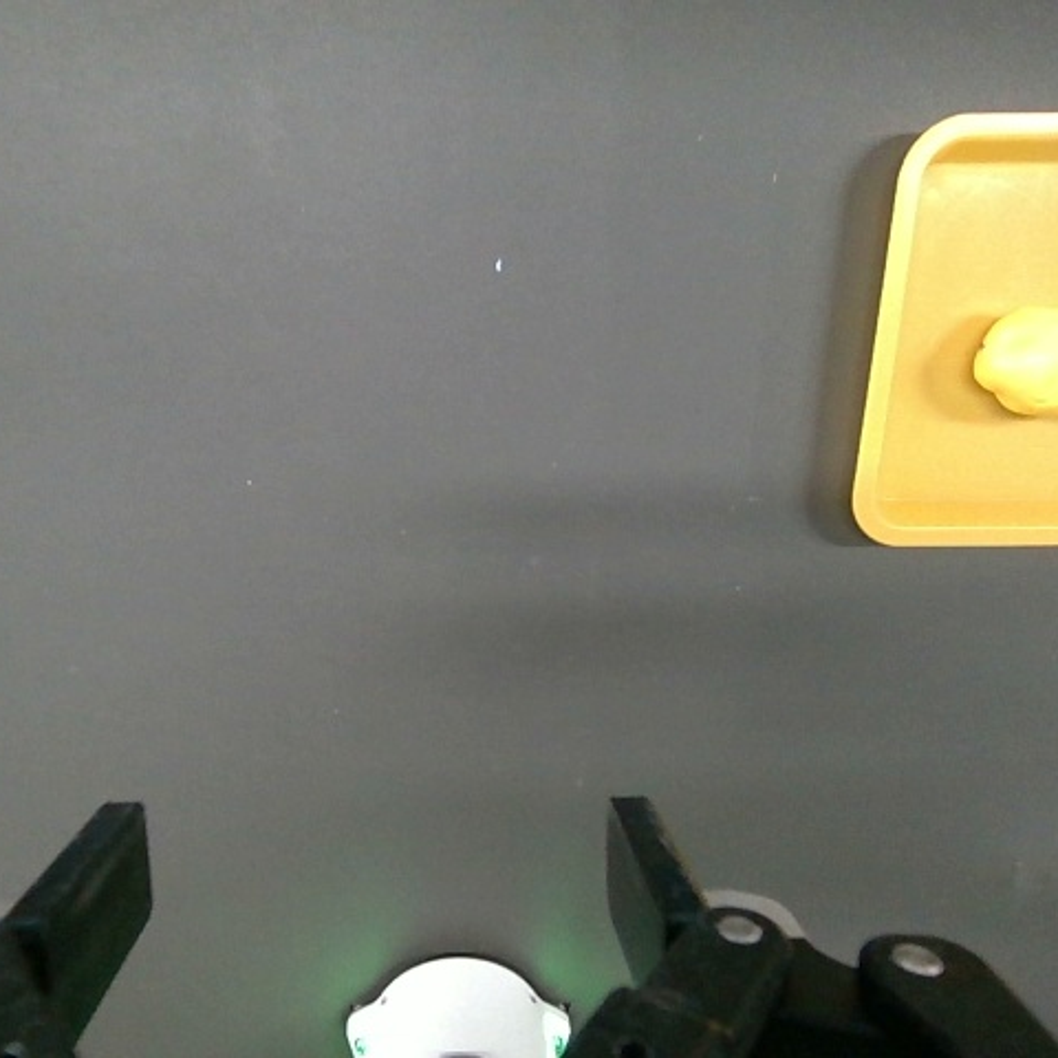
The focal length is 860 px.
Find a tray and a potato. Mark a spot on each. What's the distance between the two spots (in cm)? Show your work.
Tray: pixel (891, 331), depth ≈ 52.6 cm
Potato: pixel (1050, 360), depth ≈ 51.9 cm
Offset across the image ≈ 9.6 cm
Depth offset = 52.6 − 51.9 = 0.7 cm
Straight-line distance = √(offset across the image² + depth offset²) = √(9.6² + 0.7²) = 9.6 cm
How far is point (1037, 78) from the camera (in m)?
0.509
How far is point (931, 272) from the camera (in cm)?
53.9
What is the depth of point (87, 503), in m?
0.588
